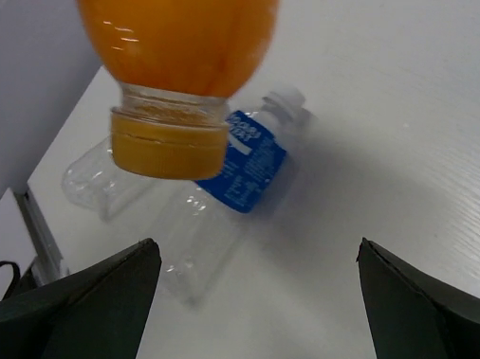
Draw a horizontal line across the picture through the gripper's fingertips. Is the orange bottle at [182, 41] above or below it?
Above.
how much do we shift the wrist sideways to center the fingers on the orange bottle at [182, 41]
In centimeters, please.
2.2 centimeters left.
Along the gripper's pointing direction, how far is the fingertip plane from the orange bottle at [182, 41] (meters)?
Approx. 0.028 meters.
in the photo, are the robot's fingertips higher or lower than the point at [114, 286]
Higher.
